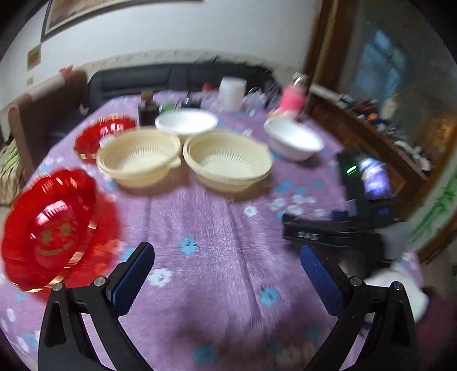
the beige strainer bowls width (real) (mm)	135
